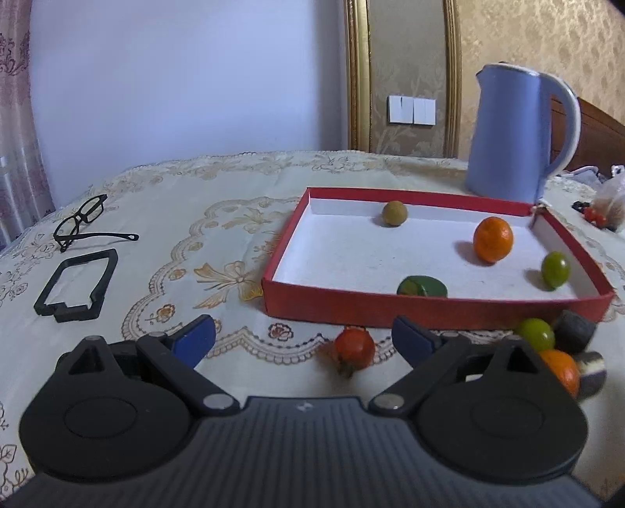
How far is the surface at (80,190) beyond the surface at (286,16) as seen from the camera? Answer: 18 cm
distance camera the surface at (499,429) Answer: 4 cm
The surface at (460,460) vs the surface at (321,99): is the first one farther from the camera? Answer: no
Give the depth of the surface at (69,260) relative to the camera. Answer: 28 cm
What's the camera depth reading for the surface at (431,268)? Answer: 25 cm
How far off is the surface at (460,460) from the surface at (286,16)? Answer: 105 cm
